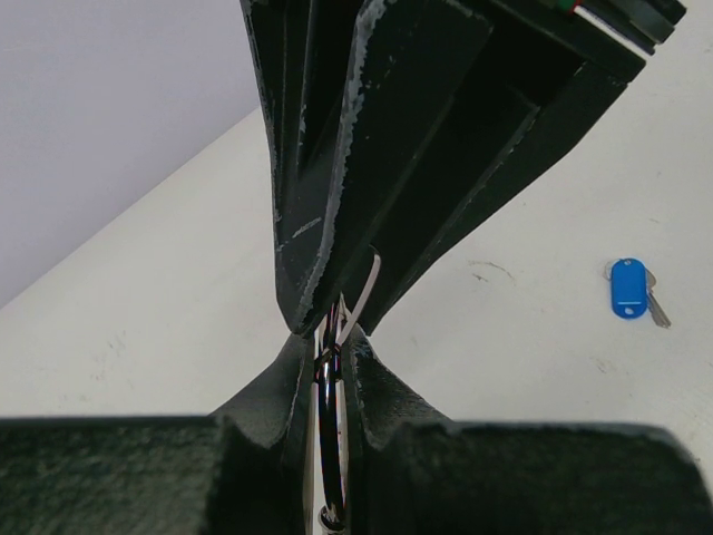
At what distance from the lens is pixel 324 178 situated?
10.8 cm

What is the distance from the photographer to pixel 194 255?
0.589 m

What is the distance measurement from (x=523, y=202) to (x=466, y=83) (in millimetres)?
375

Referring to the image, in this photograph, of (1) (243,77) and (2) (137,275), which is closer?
(2) (137,275)

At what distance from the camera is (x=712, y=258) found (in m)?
0.359

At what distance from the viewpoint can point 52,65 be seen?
0.558 metres

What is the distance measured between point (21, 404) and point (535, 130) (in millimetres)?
651

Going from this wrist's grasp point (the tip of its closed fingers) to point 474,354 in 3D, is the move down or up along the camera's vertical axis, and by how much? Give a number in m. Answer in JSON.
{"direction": "down", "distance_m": 0.049}

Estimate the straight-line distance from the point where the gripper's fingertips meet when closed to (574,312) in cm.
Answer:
28.3

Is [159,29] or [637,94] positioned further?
[159,29]

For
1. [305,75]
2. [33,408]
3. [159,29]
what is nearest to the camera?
[305,75]

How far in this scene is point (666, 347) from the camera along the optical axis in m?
0.335

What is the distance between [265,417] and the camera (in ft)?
0.248

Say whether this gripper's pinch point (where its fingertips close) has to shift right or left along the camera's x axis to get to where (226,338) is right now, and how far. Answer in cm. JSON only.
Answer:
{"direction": "left", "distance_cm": 12.6}

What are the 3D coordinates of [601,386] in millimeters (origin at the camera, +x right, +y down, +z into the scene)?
(168, 82, 336)

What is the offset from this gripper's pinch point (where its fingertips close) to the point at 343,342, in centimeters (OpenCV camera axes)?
(0.4, -0.1, -2.9)

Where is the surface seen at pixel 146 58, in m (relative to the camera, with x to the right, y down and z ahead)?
(-0.270, -0.268, 0.609)

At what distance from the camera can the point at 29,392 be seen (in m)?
0.555

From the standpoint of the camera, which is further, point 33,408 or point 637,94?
point 33,408

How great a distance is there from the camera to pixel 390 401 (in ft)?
0.277

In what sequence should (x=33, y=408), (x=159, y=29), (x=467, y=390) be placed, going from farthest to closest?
1. (x=159, y=29)
2. (x=33, y=408)
3. (x=467, y=390)

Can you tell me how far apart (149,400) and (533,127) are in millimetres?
477

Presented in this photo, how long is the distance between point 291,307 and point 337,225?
1.18 inches

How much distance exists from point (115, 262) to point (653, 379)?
62.4cm

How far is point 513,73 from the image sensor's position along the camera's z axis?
97 mm

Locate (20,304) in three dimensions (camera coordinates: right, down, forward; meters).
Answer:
(-0.490, 0.054, 0.680)

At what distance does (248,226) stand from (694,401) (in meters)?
0.459
